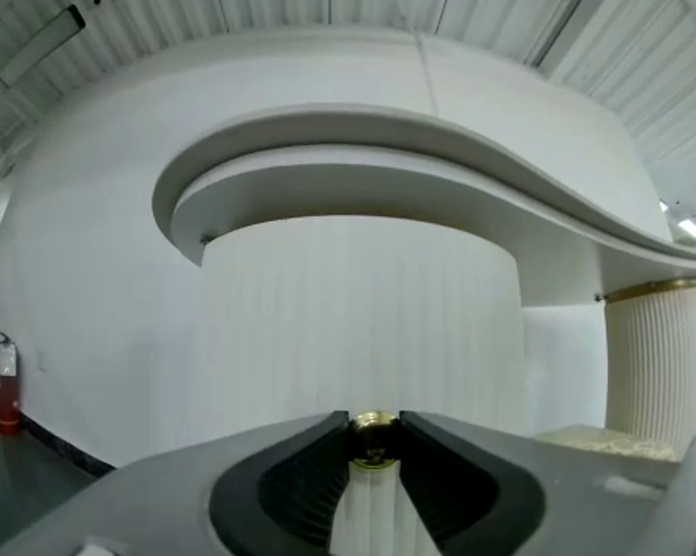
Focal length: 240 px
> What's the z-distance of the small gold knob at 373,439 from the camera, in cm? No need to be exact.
10
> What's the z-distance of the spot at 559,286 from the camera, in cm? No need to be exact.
36
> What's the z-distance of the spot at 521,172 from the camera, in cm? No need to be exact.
14
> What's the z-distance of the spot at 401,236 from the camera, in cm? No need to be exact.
13
